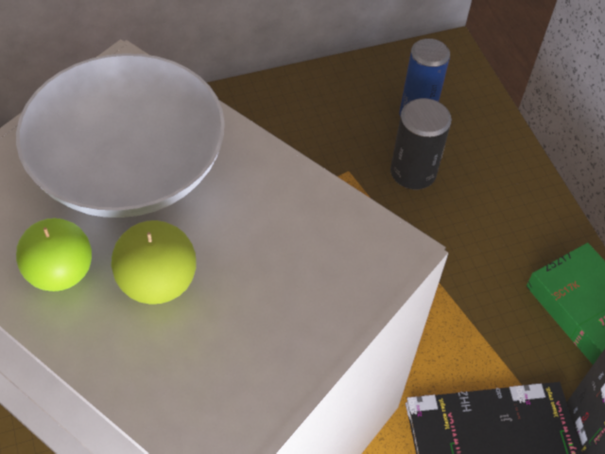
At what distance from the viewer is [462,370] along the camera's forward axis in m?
1.082

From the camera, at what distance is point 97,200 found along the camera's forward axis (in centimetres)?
78.0

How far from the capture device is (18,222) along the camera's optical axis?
77.1 centimetres

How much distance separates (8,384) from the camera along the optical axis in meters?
1.037

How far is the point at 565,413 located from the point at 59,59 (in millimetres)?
813

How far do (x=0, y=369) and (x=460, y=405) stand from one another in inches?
20.36

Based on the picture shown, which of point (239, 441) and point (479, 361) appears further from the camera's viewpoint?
point (479, 361)

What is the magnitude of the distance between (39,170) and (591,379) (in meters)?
0.633

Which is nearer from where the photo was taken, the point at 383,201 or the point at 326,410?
the point at 326,410

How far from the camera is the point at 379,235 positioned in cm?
77.9

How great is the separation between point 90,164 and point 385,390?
371 mm

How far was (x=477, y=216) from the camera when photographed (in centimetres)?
121.6

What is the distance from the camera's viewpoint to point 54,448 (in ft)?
3.267

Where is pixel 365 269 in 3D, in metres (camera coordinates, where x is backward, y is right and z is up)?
(-0.759, 0.054, -0.036)

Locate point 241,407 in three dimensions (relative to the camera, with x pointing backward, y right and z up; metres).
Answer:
(-0.683, -0.047, -0.139)

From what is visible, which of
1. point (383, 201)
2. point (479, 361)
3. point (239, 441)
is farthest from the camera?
point (383, 201)

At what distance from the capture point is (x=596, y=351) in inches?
42.22
